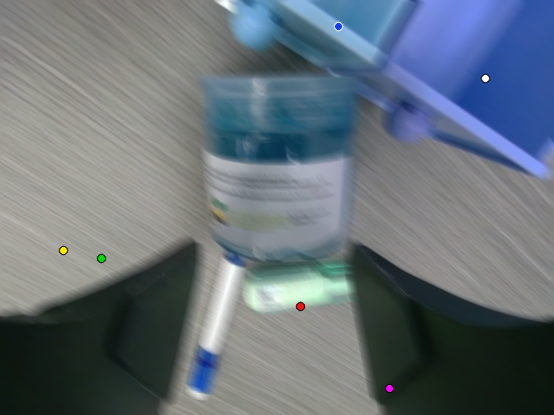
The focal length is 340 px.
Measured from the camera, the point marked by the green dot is 7.8 inches away.
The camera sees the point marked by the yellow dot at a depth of 7.6 inches.
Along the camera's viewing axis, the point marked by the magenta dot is 3.8 inches out.
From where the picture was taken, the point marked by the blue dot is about 3.9 inches away.
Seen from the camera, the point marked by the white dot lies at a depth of 6.3 inches.
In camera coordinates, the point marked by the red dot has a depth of 8.8 inches.
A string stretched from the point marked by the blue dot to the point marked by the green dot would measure 7.0 inches.
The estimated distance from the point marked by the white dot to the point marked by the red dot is 6.5 inches.
